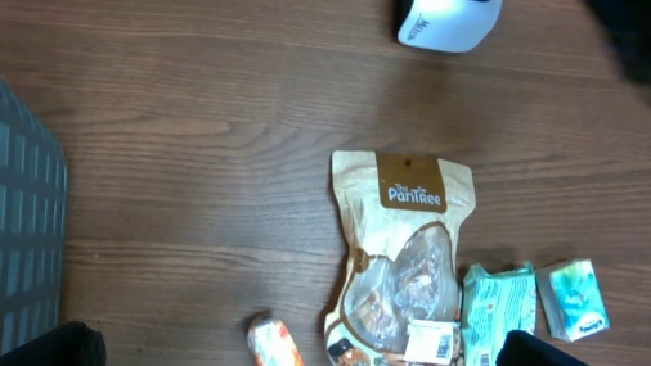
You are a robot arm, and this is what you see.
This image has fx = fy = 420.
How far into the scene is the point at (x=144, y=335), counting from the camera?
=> 0.369 meters.
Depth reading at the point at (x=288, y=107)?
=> 0.430 meters.
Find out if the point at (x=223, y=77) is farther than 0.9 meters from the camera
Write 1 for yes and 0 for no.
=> 0
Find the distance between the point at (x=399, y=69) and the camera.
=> 0.462 meters.
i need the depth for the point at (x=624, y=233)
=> 0.492 meters.
